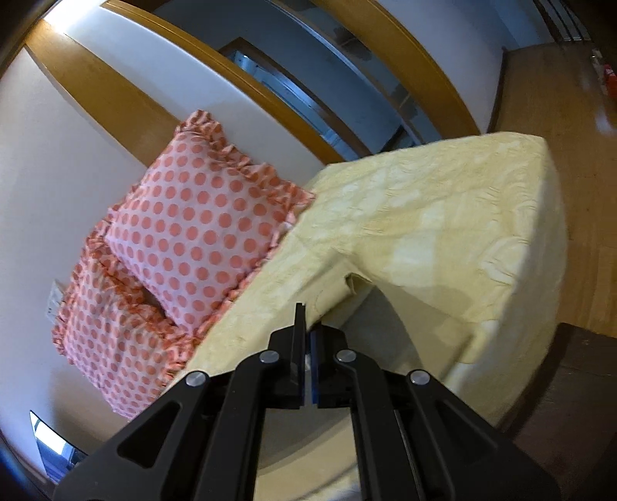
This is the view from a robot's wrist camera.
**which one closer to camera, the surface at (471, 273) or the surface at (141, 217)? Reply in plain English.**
Measured from the camera, the closer of the surface at (471, 273) and the surface at (141, 217) is the surface at (471, 273).

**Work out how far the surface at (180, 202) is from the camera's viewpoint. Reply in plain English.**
The camera sees the surface at (180, 202) at a depth of 44.5 cm.

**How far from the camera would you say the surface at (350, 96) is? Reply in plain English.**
Measured from the camera, the surface at (350, 96) is 233.8 cm away.

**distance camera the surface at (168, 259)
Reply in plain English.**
Looking through the camera, the surface at (168, 259) is about 44.3 cm away.

